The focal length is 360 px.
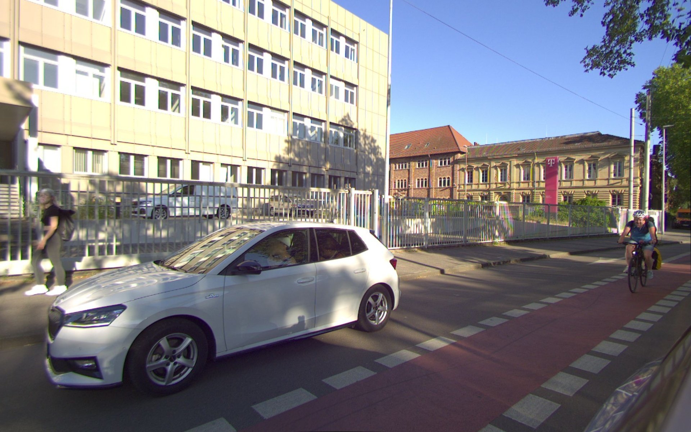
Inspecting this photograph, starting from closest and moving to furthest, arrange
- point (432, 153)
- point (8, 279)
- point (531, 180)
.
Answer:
point (8, 279), point (531, 180), point (432, 153)

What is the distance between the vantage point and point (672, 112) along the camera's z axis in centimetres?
5014

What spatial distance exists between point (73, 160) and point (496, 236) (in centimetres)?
2452

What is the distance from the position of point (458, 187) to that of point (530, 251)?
49593 mm

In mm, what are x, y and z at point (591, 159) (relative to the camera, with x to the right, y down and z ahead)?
(33600, -6741, 47997)

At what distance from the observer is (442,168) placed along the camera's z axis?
2498 inches

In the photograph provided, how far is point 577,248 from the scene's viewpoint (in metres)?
15.4

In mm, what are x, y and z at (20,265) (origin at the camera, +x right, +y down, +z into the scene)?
(-6020, 971, 6710)

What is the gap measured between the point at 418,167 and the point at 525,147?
18.3 metres

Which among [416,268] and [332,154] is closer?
[416,268]

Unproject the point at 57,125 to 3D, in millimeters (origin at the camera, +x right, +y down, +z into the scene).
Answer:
(-16520, -4818, 20799)

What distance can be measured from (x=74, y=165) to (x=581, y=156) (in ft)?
184

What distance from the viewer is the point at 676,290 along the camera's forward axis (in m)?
7.12

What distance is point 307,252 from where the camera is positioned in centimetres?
421

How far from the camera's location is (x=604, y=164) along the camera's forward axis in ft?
154

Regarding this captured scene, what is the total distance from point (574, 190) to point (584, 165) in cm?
337

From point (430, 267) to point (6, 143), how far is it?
923 inches

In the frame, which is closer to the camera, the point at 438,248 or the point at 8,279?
the point at 8,279

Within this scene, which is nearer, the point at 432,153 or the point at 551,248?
the point at 551,248

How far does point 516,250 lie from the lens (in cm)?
1397

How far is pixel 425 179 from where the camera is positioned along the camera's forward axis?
65932mm

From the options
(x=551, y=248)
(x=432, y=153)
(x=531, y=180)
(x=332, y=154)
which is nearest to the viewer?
(x=551, y=248)

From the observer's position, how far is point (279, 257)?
4.41 metres
